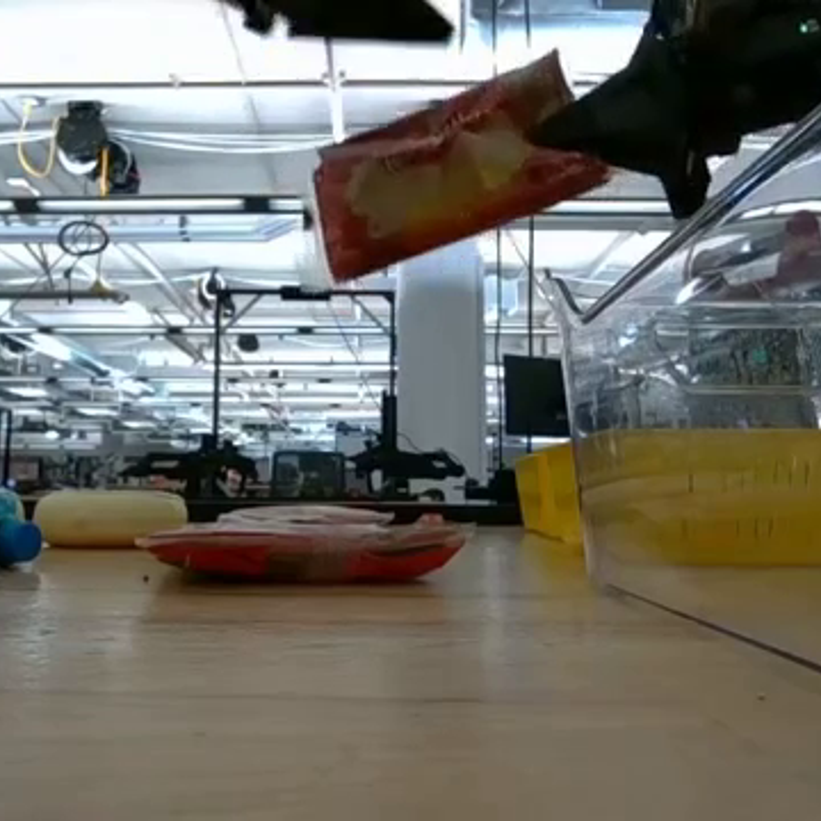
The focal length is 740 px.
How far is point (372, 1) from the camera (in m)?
0.341
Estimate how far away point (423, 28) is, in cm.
35.5
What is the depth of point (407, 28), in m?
0.352
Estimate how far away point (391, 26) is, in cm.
34.9
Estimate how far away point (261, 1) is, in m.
0.288
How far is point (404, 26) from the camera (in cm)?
35.1
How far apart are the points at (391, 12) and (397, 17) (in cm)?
0.4
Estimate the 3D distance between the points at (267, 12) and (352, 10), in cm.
6.2
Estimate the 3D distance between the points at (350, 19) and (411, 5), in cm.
3.2
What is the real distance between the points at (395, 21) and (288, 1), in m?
0.077
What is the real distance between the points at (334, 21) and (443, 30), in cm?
5.7
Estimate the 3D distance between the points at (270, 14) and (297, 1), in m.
0.012
